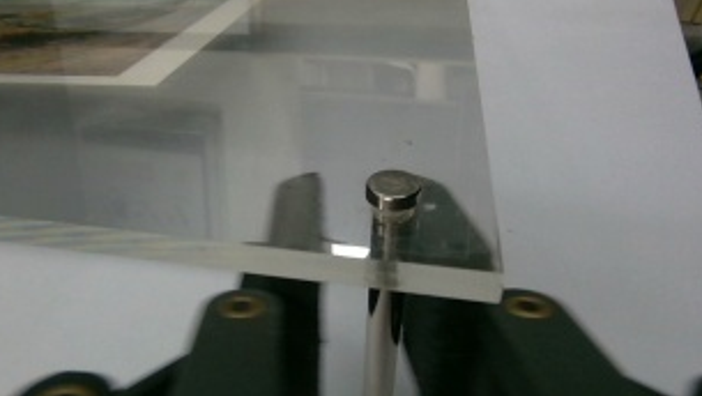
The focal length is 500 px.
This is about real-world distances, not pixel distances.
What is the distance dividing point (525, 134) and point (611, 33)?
82mm

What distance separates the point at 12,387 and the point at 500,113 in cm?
17.3

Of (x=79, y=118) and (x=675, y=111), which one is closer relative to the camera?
(x=79, y=118)

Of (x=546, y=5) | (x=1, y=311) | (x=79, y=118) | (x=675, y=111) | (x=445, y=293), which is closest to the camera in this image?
(x=445, y=293)

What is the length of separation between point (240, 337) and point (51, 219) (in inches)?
1.53

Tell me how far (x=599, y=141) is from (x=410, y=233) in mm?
127

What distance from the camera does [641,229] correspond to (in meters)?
0.148

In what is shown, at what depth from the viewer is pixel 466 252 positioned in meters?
0.070

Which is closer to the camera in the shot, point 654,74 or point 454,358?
point 454,358

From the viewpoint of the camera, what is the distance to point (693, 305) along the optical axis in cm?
13.2

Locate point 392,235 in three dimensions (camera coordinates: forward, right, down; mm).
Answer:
(73, 6, 5)

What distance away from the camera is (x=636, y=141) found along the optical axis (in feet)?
0.569

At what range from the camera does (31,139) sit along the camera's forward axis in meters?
0.098

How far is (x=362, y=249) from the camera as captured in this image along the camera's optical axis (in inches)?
2.78

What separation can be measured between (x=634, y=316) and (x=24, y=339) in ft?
0.522

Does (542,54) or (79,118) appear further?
(542,54)

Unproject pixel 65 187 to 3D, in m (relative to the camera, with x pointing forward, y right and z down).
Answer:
(0.083, -0.050, -0.002)

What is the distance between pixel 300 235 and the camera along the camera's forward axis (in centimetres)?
7.4

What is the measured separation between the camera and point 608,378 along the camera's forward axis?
57mm

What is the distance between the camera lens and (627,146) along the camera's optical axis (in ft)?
0.565

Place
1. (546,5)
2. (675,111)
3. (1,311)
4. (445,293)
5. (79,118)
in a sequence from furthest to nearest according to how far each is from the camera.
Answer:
1. (546,5)
2. (675,111)
3. (1,311)
4. (79,118)
5. (445,293)

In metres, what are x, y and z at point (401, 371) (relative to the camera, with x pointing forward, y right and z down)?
(0.103, 0.010, 0.035)

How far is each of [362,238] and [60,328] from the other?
0.104 meters
